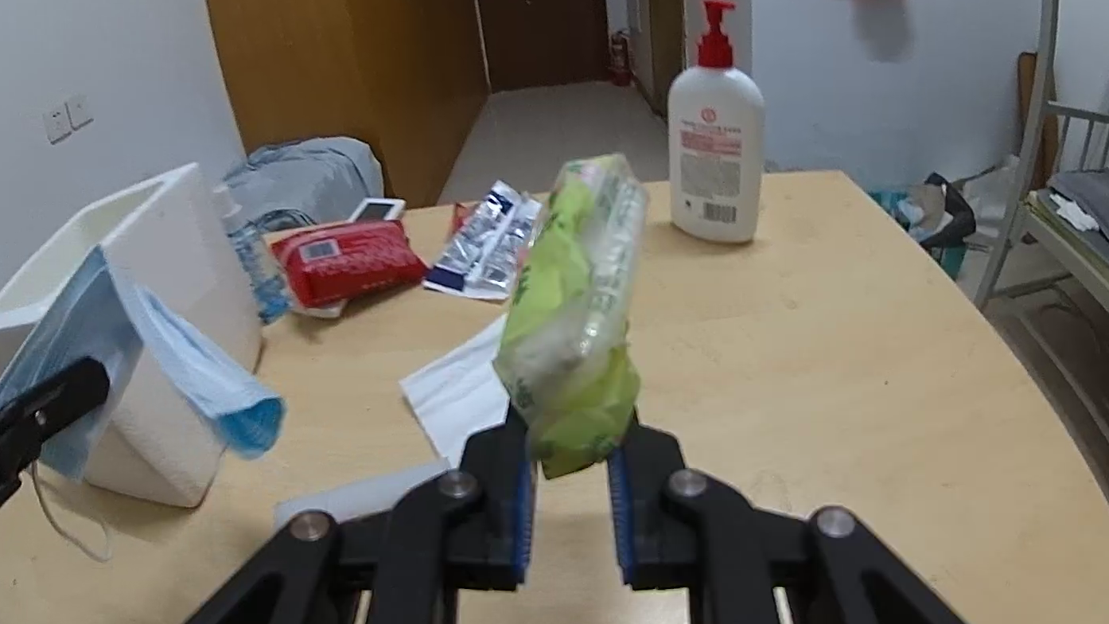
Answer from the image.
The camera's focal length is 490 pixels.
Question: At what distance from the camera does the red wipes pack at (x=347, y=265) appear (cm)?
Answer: About 35.7 cm from the camera.

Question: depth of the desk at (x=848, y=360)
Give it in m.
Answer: It's 0.279 m away.

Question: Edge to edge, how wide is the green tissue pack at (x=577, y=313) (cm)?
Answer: roughly 2.6 cm

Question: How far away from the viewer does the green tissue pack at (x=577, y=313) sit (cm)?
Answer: Estimated at 9.4 cm.

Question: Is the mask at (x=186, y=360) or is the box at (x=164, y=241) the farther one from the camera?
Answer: The box is further away.

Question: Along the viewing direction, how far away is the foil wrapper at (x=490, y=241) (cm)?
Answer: It's 40.7 cm away.

